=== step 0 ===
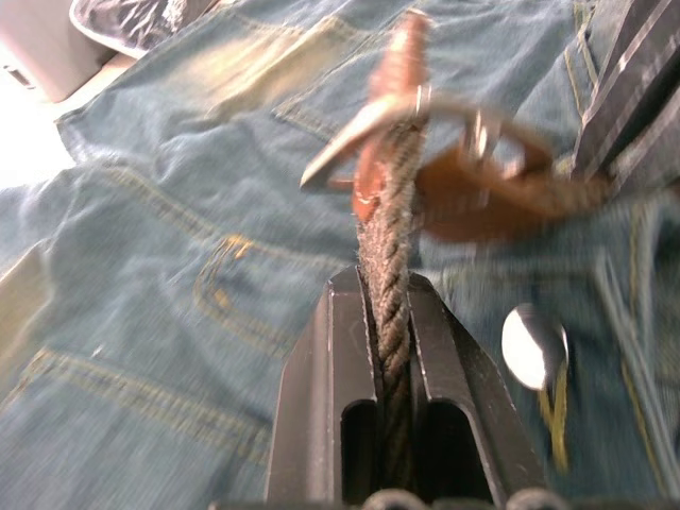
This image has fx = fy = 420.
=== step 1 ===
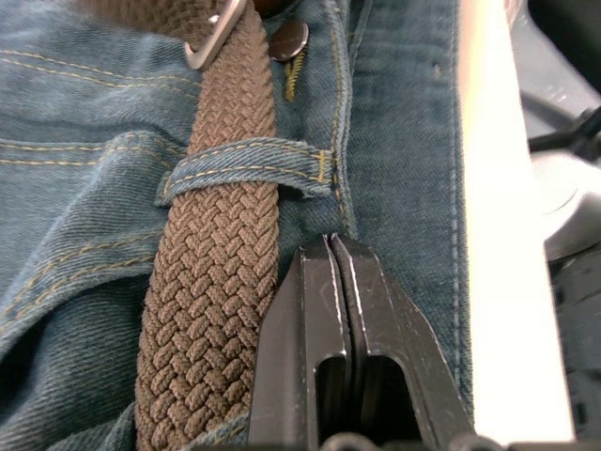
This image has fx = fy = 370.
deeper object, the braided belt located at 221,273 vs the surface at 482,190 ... surface at 482,190
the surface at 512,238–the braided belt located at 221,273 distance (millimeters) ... 86
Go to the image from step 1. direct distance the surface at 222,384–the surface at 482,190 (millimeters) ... 96
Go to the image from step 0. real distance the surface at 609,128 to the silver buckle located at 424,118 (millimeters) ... 53
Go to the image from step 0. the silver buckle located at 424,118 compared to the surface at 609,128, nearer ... silver buckle located at 424,118
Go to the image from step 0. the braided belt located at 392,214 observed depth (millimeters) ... 73
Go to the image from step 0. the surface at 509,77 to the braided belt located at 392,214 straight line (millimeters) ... 166
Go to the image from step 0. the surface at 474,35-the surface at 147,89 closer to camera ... surface at 474,35
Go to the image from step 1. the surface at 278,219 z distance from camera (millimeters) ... 94
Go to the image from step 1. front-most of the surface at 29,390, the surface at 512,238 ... surface at 29,390
